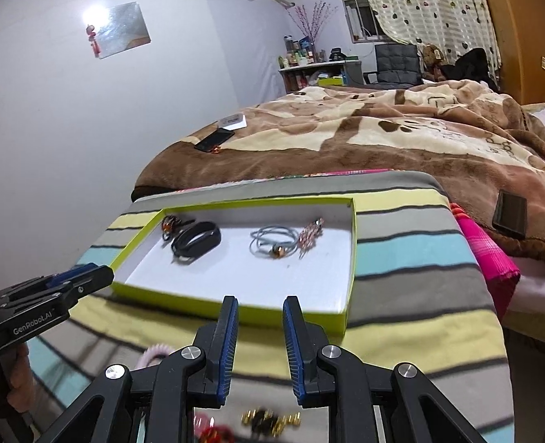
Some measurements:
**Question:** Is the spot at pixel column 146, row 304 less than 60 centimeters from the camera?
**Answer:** yes

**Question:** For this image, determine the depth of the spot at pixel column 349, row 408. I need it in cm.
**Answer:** 5.0 centimeters

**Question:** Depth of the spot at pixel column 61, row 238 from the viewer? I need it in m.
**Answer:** 1.127 meters

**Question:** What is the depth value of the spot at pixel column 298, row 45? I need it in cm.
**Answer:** 229.9 centimeters

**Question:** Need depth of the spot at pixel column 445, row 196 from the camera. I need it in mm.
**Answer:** 296 millimeters

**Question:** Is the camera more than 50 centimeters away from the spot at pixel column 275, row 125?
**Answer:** yes

